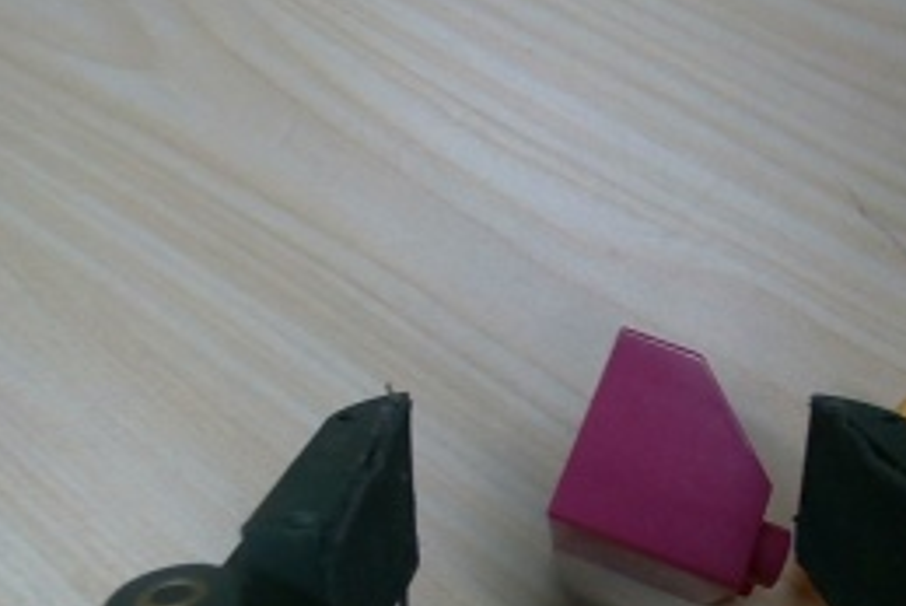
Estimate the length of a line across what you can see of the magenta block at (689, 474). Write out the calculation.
Physical size ≈ 2.8 cm
Edges: (578, 431), (764, 503)
Apparent size = √((764 − 578)² + (503 − 431)²) = 199 px
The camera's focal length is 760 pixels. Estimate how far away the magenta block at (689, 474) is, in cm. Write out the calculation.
Distance from the camera = focal length × physical size / apparent size = 760 × 2.8 / 199 = 10.7 cm
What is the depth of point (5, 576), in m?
0.14
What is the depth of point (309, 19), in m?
0.18
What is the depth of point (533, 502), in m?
0.14
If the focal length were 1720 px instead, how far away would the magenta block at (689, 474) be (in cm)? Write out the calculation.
Distance from the camera = focal length × physical size / apparent size = 1720 × 2.8 / 199 = 24.2 cm
